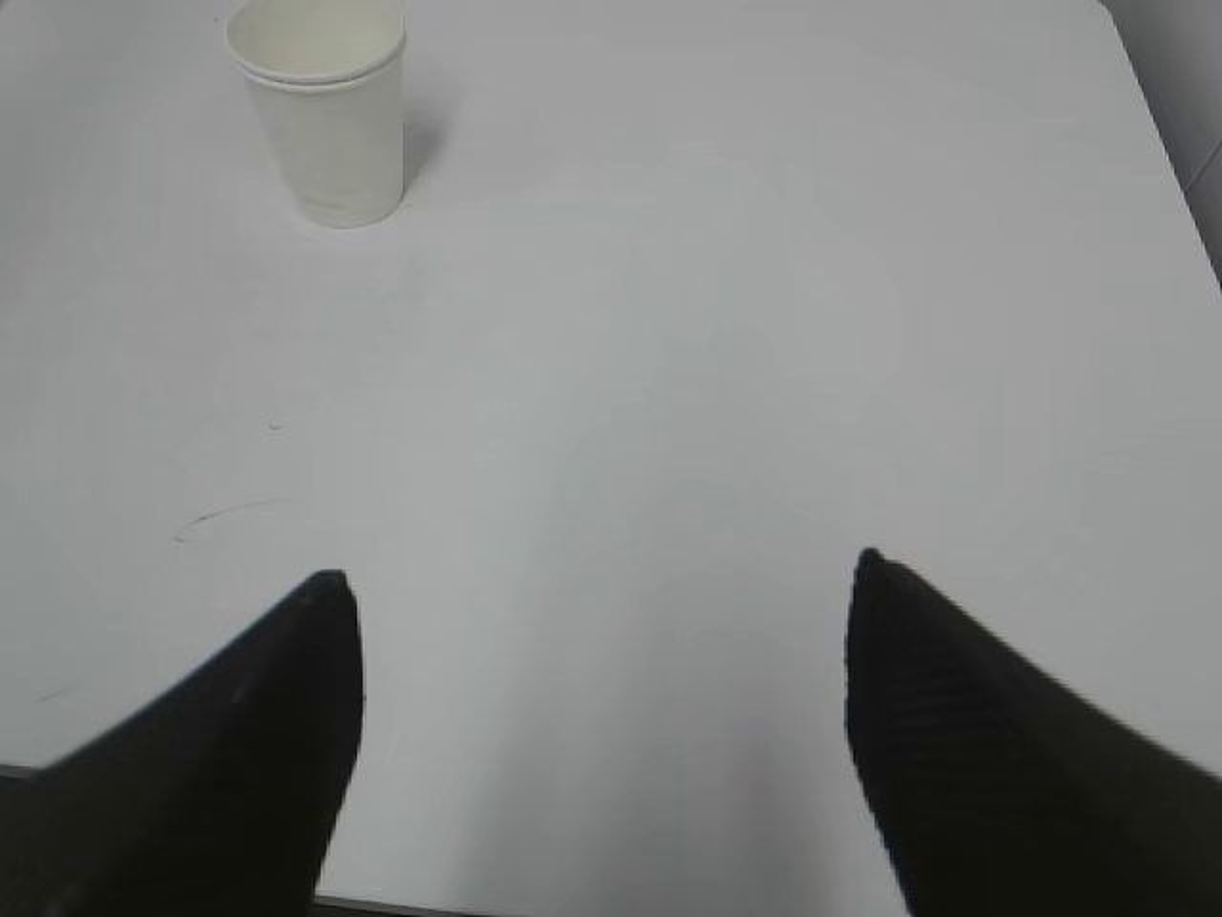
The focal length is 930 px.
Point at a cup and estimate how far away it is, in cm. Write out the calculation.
Location: (340, 144)
Edge pixels: (258, 113), (401, 113)
Span in the image = 401 − 258 = 143 px
True span ≈ 6.1 cm
Distance = focal length × true span / span in the image = 930 × 6.1 / 143 = 39.7 cm
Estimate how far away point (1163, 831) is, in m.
0.07
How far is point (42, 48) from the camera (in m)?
0.51
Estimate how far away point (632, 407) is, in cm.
39.8
